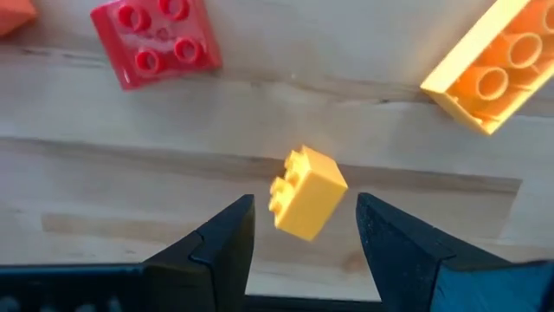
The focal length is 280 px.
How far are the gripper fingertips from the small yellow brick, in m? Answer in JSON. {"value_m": 0.01}
